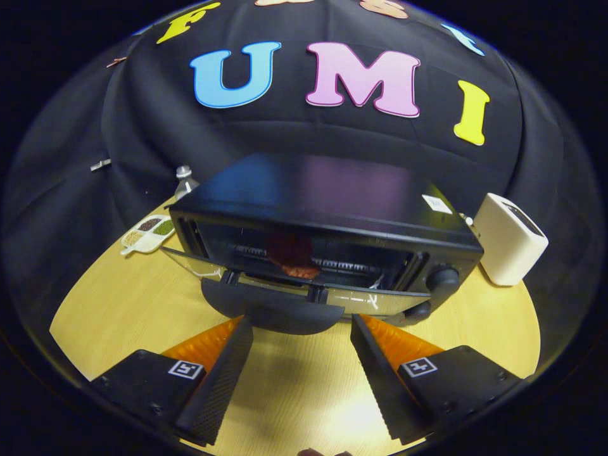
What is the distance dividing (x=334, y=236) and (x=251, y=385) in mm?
232

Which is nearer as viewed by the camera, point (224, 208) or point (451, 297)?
point (224, 208)

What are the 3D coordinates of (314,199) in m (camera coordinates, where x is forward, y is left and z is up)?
(0.197, -0.010, 0.031)

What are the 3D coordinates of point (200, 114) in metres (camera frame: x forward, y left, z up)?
(0.551, 0.354, 0.456)

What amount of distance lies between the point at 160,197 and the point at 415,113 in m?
1.01

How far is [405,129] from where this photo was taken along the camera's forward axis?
544mm

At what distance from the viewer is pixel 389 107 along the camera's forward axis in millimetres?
508

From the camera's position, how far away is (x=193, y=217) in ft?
0.60

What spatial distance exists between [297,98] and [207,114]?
1.026ft

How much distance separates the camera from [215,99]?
1.714ft

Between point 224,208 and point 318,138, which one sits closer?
point 224,208

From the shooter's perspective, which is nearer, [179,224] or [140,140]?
[179,224]

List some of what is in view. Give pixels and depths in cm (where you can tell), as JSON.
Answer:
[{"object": "white pop-up toaster", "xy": [510, 239]}, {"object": "clear bottle", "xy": [185, 182]}, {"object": "black toaster oven", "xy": [326, 202], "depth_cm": 19.3}, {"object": "dark curved handle", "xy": [275, 311]}]

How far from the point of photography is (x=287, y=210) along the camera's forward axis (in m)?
0.18

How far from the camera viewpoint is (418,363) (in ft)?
0.20

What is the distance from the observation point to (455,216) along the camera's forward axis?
0.19m

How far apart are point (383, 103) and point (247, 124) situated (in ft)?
1.46

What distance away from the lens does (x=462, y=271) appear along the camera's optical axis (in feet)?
0.54
